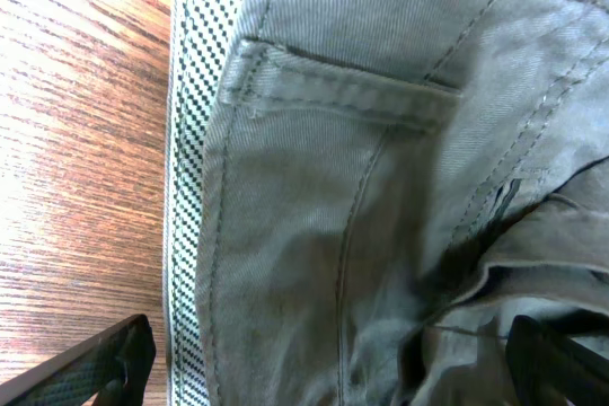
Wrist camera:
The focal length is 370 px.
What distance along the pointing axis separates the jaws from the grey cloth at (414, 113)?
0.033 metres.
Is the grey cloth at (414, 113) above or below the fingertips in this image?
Above.
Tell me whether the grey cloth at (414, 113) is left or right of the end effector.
Right.
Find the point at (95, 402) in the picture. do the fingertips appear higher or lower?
Higher.
